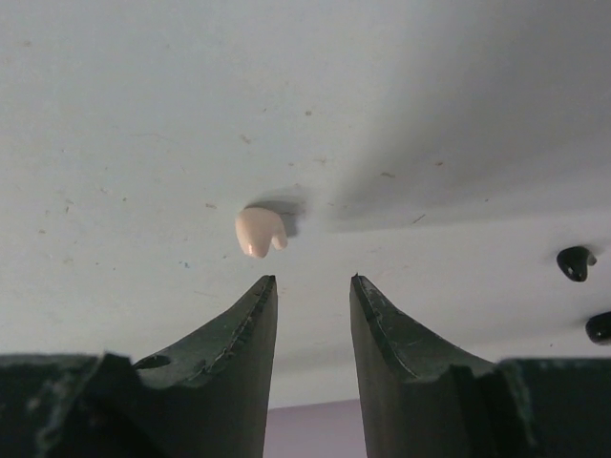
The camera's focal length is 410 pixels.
Query: Range to pixel 456,79?
A) 49.5 cm
B) 10.6 cm
C) 22.9 cm
Result: B
Query: Range to pixel 113,376?
A) 3.5 cm
B) 5.7 cm
Result: A
Query: Range to pixel 567,185?
A) 34.9 cm
B) 15.9 cm
C) 3.3 cm
D) 7.2 cm
Result: B
Query: Range to pixel 379,147?
A) 6.4 cm
B) 49.9 cm
C) 25.2 cm
D) 12.7 cm
Result: D
Query: Range to pixel 241,141?
A) 6.1 cm
B) 45.3 cm
C) 23.2 cm
D) 11.9 cm
Result: D
Query: Range to pixel 153,115?
A) 4.3 cm
B) 10.7 cm
C) 2.8 cm
D) 6.8 cm
Result: B
